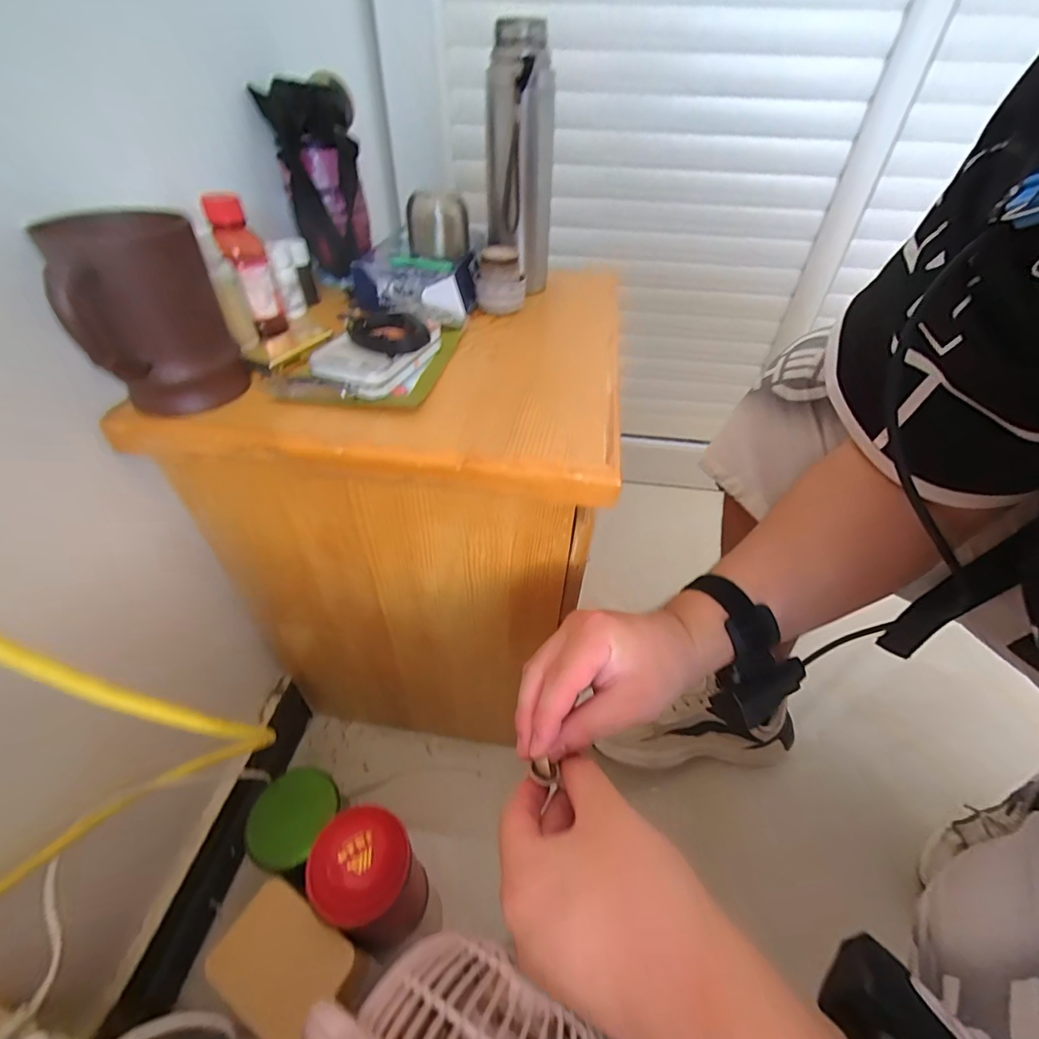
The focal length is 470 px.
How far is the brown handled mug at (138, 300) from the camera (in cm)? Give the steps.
Edge pixels: (98, 211), (182, 415)
Physical size ~ 14.5 cm
Apparent size = sqrt((182 - 98)**2 + (415 - 211)**2) = 221 px
Depth = focal length * physical size / apparent size = 470 * 14.5 / 221 = 30.8 cm
